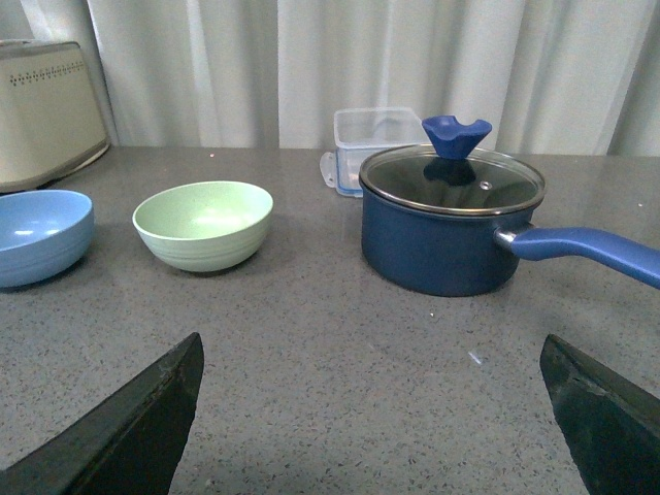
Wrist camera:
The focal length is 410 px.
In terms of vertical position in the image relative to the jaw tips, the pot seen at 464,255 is further up.
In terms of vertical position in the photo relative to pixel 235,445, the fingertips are further up.
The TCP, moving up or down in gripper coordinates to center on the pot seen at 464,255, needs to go 10.4 centimetres down.
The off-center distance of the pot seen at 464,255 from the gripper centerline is 10.3 centimetres right.
